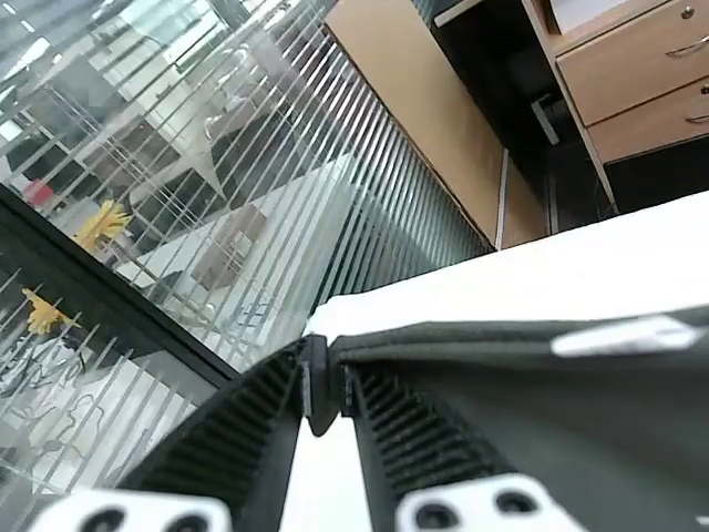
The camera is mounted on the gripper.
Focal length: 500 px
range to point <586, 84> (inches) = 57
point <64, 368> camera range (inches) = 24
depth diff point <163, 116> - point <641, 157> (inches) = -26
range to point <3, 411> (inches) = 22
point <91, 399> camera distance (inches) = 25
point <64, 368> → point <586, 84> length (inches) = 58
